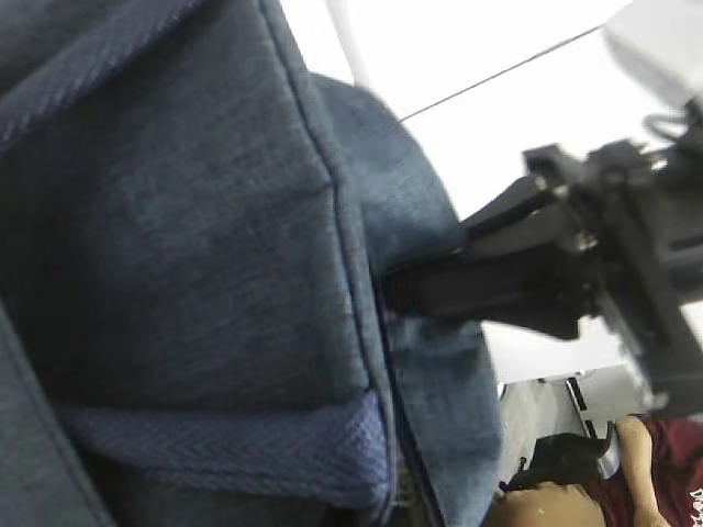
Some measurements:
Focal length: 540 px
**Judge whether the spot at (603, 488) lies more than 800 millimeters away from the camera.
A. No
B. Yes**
B. Yes

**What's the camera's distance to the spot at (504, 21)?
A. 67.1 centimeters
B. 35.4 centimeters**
A. 67.1 centimeters

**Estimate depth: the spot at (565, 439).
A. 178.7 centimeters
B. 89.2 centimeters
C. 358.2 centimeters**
A. 178.7 centimeters

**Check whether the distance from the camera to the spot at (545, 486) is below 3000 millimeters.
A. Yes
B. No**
A. Yes

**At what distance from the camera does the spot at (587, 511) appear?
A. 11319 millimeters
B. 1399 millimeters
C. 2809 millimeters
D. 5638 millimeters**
B. 1399 millimeters

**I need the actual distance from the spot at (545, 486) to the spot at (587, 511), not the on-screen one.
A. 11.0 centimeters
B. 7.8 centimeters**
A. 11.0 centimeters

